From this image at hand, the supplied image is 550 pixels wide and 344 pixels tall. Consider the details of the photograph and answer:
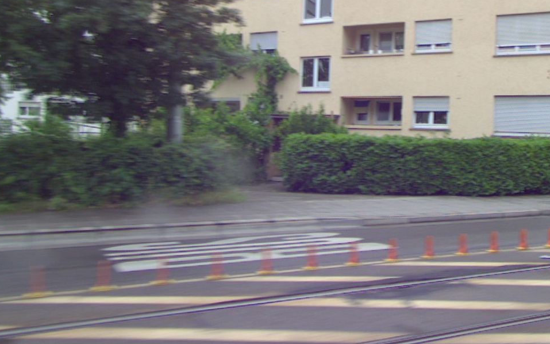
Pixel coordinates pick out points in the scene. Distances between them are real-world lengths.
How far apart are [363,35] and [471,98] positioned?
6449 mm

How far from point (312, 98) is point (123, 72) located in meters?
11.9

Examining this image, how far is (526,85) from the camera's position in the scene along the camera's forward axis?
18.8 meters

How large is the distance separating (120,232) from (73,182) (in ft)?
9.10

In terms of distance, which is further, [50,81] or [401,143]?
[401,143]

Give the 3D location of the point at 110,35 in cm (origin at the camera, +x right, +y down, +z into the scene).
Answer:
(-319, -258, 1125)

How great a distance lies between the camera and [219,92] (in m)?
25.8

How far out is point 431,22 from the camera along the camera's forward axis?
20.6m

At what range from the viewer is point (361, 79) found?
871 inches

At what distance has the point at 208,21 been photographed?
11.6 metres

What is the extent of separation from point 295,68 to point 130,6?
43.9 ft

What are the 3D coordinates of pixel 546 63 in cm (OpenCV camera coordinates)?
(929, -354, 1849)

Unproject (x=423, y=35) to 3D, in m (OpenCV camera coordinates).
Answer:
(5.65, -4.96, 20.79)

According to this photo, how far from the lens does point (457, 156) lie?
15.5m

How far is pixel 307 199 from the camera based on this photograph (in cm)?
1310

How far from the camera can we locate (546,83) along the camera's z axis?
1849 centimetres

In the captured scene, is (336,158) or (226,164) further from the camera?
(336,158)

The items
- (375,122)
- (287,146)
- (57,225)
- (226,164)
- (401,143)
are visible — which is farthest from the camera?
(375,122)

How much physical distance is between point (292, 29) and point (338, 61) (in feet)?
8.50

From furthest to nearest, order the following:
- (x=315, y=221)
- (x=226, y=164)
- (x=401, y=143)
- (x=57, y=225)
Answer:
1. (x=401, y=143)
2. (x=226, y=164)
3. (x=315, y=221)
4. (x=57, y=225)

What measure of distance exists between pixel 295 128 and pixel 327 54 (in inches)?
197

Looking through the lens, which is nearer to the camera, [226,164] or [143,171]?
[143,171]

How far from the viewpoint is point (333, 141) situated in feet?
55.4
